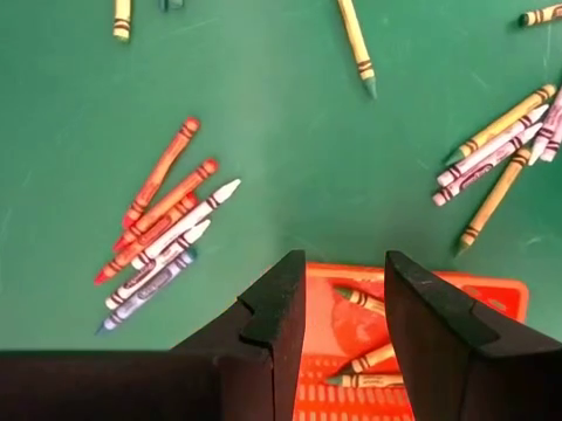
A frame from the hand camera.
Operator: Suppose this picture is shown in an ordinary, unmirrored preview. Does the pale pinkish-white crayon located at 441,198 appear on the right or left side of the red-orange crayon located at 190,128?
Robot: right
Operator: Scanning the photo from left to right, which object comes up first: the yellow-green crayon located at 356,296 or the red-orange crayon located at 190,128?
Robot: the red-orange crayon
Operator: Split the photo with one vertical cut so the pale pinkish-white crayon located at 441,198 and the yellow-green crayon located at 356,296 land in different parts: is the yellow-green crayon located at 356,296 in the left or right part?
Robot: left
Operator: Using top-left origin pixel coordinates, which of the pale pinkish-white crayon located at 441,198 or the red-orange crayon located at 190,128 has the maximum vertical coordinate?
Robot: the pale pinkish-white crayon
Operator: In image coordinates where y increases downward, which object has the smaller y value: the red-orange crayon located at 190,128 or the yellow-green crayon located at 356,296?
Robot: the red-orange crayon
